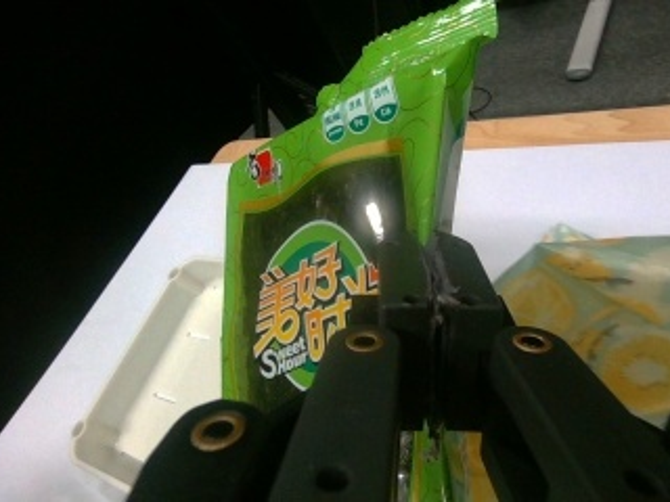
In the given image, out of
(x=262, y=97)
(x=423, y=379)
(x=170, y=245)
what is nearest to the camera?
(x=423, y=379)

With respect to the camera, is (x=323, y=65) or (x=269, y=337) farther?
(x=323, y=65)

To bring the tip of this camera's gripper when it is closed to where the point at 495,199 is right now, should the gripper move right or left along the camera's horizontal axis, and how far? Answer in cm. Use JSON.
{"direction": "right", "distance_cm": 12.1}

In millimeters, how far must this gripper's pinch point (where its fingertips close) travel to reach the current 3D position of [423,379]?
34

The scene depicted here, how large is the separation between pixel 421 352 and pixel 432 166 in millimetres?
44

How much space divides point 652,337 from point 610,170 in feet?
0.53

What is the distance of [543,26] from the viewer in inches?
58.98

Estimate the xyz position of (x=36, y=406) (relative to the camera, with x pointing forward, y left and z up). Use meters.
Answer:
(0.540, 0.334, -0.176)

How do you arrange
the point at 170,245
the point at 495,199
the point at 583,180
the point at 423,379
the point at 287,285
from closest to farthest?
1. the point at 423,379
2. the point at 287,285
3. the point at 583,180
4. the point at 495,199
5. the point at 170,245

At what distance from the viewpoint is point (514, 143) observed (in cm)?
44.1

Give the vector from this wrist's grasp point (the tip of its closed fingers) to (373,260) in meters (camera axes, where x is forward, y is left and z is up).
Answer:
(0.007, 0.009, 0.006)

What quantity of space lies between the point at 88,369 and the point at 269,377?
0.47 meters

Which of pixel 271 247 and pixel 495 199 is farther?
pixel 495 199

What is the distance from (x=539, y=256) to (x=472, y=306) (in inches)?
5.66

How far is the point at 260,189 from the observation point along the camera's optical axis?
171 mm

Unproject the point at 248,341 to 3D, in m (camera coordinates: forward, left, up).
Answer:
(0.168, 0.031, -0.033)

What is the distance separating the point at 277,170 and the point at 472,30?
84mm

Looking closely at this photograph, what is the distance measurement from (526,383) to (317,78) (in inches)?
69.10

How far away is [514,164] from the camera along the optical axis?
398mm

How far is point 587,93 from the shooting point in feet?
4.06

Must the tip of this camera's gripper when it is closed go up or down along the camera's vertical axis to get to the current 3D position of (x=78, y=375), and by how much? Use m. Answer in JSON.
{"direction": "down", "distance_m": 0.132}

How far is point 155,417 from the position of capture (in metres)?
0.44

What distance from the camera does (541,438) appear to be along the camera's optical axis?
54 millimetres

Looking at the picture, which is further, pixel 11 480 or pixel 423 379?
pixel 11 480

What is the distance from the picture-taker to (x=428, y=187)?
10.4cm

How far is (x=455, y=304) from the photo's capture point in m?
0.08

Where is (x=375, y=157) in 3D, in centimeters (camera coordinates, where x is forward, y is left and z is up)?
(12.1, -1.1, 2.5)
